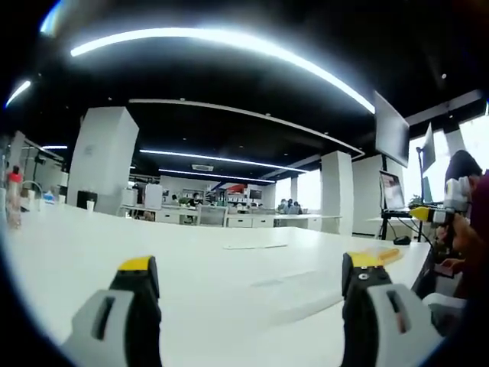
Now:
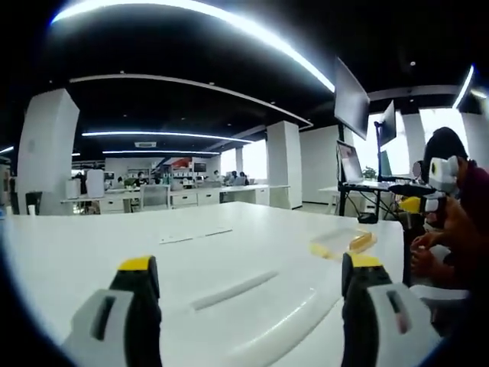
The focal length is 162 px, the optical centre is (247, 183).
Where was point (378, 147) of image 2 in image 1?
[421, 174]
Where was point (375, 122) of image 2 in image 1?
[417, 148]
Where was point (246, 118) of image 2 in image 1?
[301, 148]
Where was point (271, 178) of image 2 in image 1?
[324, 208]
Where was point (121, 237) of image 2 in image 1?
[189, 241]
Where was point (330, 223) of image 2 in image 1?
[366, 243]
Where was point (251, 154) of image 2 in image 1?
[306, 184]
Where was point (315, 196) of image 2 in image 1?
[364, 226]
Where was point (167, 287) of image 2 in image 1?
[235, 273]
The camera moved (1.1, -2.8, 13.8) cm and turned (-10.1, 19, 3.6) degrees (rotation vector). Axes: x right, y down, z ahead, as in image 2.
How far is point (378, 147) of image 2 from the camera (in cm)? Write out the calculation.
Same point in image 1: (421, 174)
Lens distortion: too large to triangulate
Depth ≈ 120.4 cm
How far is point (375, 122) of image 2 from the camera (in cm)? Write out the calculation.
Same point in image 1: (417, 148)
Lens distortion: too large to triangulate
Depth ≈ 118.6 cm
